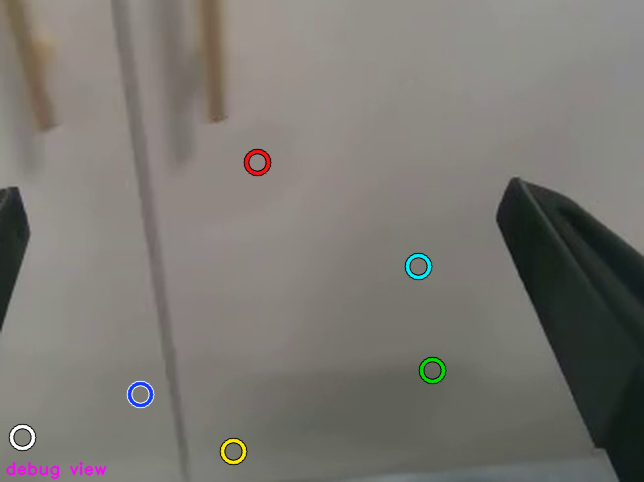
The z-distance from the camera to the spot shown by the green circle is 517 mm.
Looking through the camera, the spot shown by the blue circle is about 466 mm away.
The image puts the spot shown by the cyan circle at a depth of 413 mm.
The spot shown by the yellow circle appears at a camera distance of 568 mm.
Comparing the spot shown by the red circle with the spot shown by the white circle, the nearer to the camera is the spot shown by the red circle.
